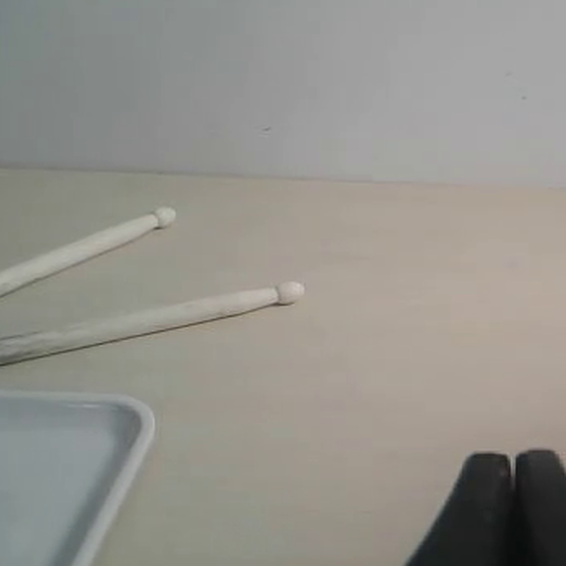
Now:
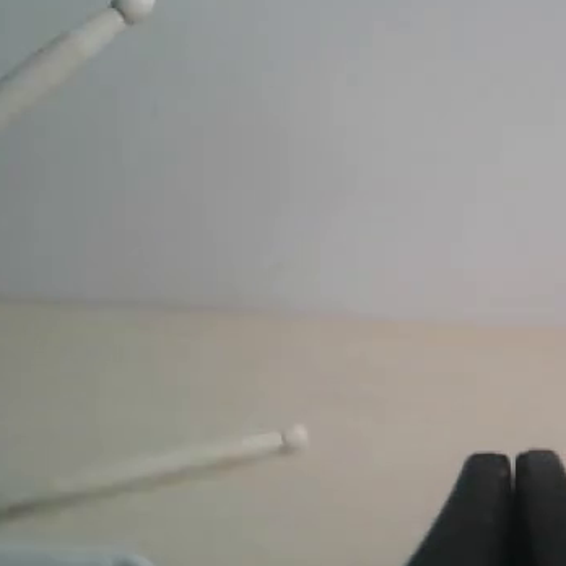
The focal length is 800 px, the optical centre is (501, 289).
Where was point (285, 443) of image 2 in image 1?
[280, 297]
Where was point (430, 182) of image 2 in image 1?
[423, 28]
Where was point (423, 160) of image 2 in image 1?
[415, 2]
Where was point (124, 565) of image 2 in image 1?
[121, 409]
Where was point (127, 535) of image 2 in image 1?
[124, 382]
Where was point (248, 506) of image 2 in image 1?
[244, 355]
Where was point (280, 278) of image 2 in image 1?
[270, 135]
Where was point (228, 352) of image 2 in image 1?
[220, 209]
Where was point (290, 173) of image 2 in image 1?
[273, 18]
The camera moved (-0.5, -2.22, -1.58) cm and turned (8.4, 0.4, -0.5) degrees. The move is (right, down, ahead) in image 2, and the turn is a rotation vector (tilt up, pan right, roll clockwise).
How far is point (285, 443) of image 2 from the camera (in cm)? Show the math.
Same point in image 1: (280, 297)
Lens distortion: small
With the camera's turn undone = (280, 297) rotated by (-8.4, -0.4, 0.5) degrees = (271, 413)
Parallax in y = 413 - 443 = -30 px
Pixels from centre = 413 - 289 = 124 px
Depth = (focal length * move down - pixels from centre * move ahead) / parallax = (800 * (-2.22) - 124 * (-1.58)) / (-30) = (-1776 - (-195.92)) / (-30) = -1580.08 / (-30) = 52.7 cm
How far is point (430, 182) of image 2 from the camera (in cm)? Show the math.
Same point in image 1: (423, 28)
Lens distortion: small
With the camera's turn undone = (423, 28) rotated by (-8.4, -0.4, 0.5) degrees = (422, 152)
Parallax in y = 152 - 182 = -30 px
Pixels from centre = 152 - 289 = -137 px
Depth = (focal length * move down - pixels from centre * move ahead) / parallax = (800 * (-2.22) - (-137) * (-1.58)) / (-30) = (-1776 - 216.46) / (-30) = -1992.46 / (-30) = 66.4 cm
